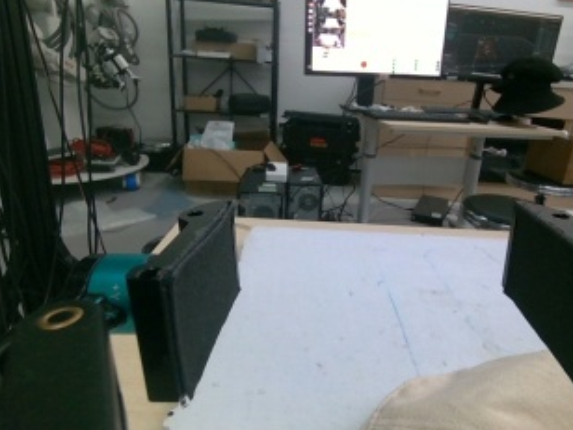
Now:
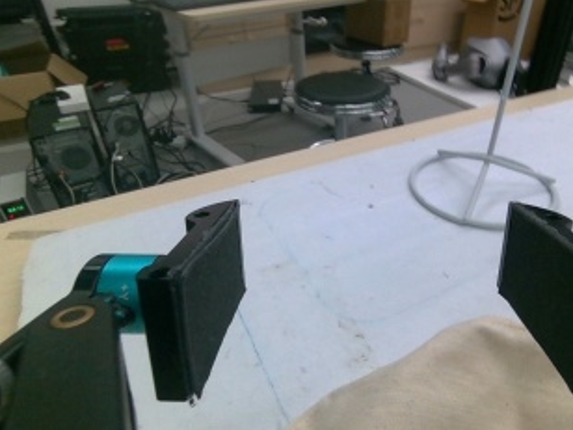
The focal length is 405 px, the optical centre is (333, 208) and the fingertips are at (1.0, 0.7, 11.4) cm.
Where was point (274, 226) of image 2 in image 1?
[436, 266]
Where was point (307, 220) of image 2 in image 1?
[467, 270]
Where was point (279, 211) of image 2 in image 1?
[443, 258]
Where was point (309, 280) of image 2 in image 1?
[461, 308]
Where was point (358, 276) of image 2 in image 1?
[508, 319]
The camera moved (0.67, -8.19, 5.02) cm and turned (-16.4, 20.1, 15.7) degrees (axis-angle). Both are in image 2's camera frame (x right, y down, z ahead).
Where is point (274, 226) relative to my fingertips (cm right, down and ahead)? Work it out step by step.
Match in image 1: (436, 266)
Lens distortion: small
With the camera's turn undone = (436, 266) rotated by (16.4, -20.1, -15.7) degrees = (288, 139)
Parallax in y = 139 − 226 = -87 px
Pixels from centre = 139 − 208 = -69 px
Depth = (focal length × move down − pixels from centre × move ahead) / parallax = (405 × (-8.19) − (-69) × 5.02) / (-87) = (-3316.95 − (-346.38)) / (-87) = -2970.57 / (-87) = 34.1 cm
Right of the camera = (x − centre x) × depth / focal length = (274 − 333) × 34.1 / 405 = -5.0 cm
Down from the camera = (y − centre y) × depth / focal length = (226 − 208) × 34.1 / 405 = 1.5 cm
Offset = (right, down, depth) − fingertips = (-5.0, 1.5, 34.1) − (1.0, 0.7, 11.4) = (-6.0, 0.8, 22.7) cm
Between the fingers? no
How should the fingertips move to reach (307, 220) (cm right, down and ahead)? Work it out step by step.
Match in image 1: (467, 270)
Lens distortion: small
With the camera's turn undone = (467, 270) rotated by (16.4, -20.1, -15.7) degrees = (317, 135)
Parallax in y = 135 − 220 = -85 px
Pixels from centre = 135 − 208 = -73 px
Depth = (focal length × move down − pixels from centre × move ahead) / parallax = (405 × (-8.19) − (-73) × 5.02) / (-85) = (-3316.95 − (-366.46)) / (-85) = -2950.49 / (-85) = 34.7 cm
Right of the camera = (x − centre x) × depth / focal length = (307 − 333) × 34.7 / 405 = -2.2 cm
Down from the camera = (y − centre y) × depth / focal length = (220 − 208) × 34.7 / 405 = 1.0 cm
Offset = (right, down, depth) − fingertips = (-2.2, 1.0, 34.7) − (1.0, 0.7, 11.4) = (-3.2, 0.3, 23.3) cm
Between the fingers? no
